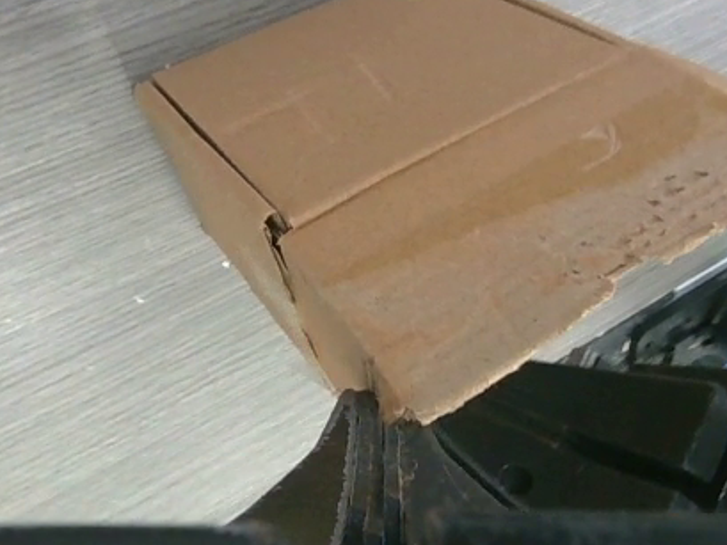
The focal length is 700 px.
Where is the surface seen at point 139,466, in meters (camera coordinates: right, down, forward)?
(-0.097, 0.084, 0.301)

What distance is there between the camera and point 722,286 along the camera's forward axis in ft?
1.597

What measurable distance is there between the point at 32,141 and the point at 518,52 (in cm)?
14.5

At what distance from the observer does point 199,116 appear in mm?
198

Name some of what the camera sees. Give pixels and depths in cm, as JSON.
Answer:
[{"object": "box", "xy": [431, 137], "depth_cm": 17.1}]

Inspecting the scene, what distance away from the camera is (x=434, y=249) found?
14.6 cm

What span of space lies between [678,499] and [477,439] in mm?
55

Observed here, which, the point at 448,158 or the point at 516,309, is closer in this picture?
the point at 516,309

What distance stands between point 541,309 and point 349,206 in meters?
0.052

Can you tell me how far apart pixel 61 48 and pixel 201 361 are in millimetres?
132

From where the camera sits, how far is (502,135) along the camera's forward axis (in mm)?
168

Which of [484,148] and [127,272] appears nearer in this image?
[484,148]

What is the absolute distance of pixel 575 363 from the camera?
442 millimetres

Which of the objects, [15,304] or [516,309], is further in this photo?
[15,304]

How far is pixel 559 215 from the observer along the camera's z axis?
0.146 metres

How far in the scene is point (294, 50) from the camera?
0.217 m

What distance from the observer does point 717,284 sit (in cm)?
48.4

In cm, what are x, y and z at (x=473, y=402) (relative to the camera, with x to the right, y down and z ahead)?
(3.1, 3.7, 19.5)
